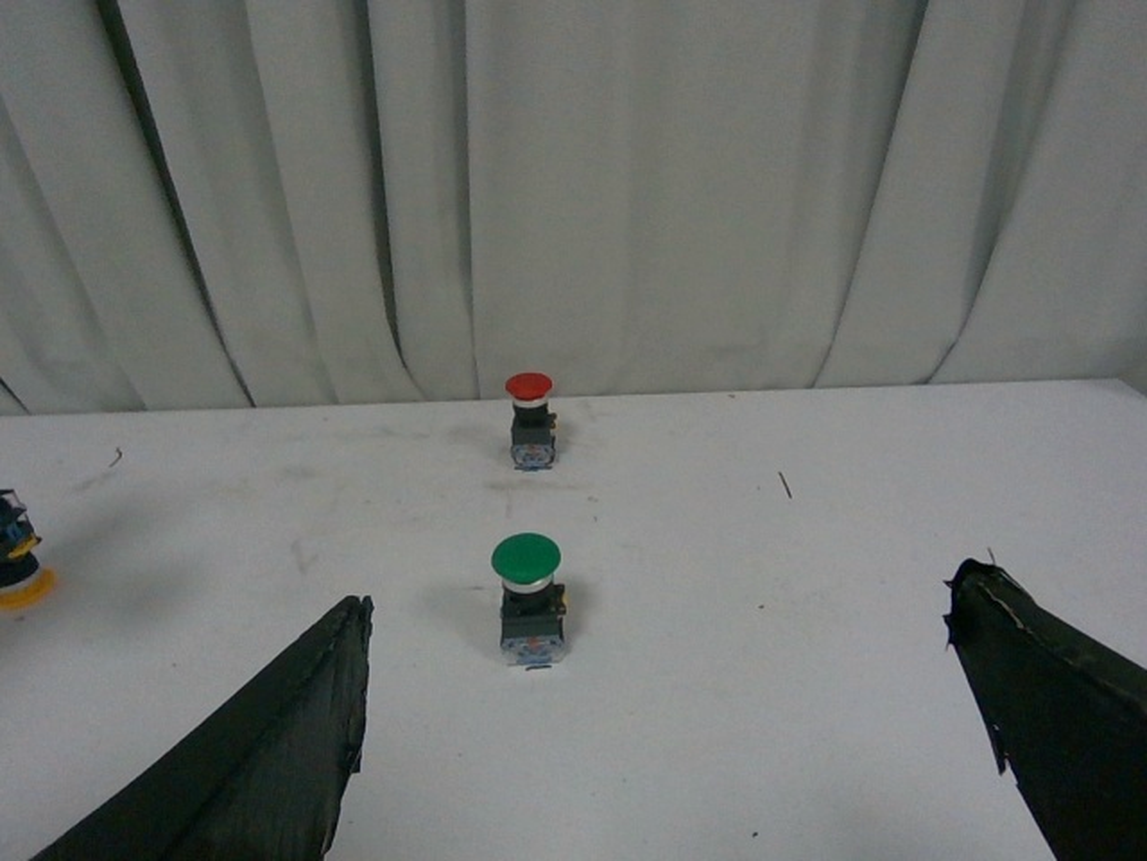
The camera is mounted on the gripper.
(1) Were both items moved onto the same ray from the camera without changing their distances, which would be the occluder, the red-capped button seen at (x=527, y=386) or the green button seen at (x=527, y=556)?
Solution: The green button.
(2) If the red-capped button seen at (x=527, y=386) and the green button seen at (x=527, y=556) were slid sideways until both sat on one line of sight from the camera, which would be hidden behind the other, the red-capped button seen at (x=527, y=386) or the green button seen at (x=527, y=556)?
Solution: The red-capped button.
(3) Reading the image from its top edge downward, does the green button seen at (x=527, y=556) come after the red-capped button seen at (x=527, y=386)?
Solution: Yes.
